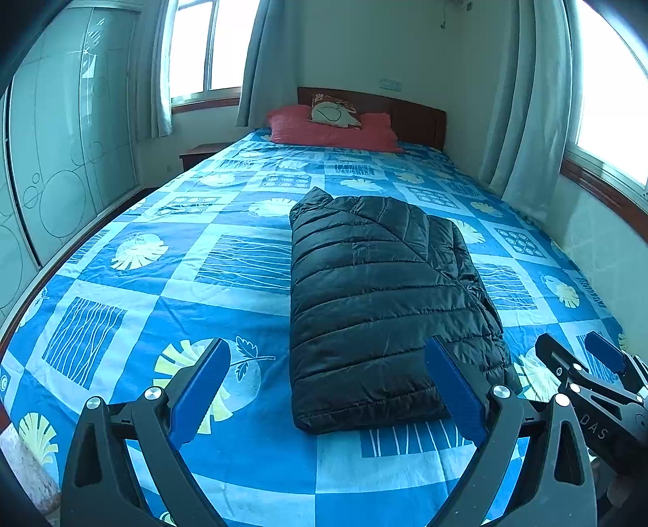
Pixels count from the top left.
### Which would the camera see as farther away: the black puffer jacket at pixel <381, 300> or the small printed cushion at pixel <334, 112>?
small printed cushion

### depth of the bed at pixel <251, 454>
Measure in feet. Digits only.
0.6

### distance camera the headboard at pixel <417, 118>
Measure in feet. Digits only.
5.1

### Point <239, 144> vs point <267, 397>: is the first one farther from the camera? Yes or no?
yes

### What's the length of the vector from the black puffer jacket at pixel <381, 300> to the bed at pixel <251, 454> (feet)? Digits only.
0.7

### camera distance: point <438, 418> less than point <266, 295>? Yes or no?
yes

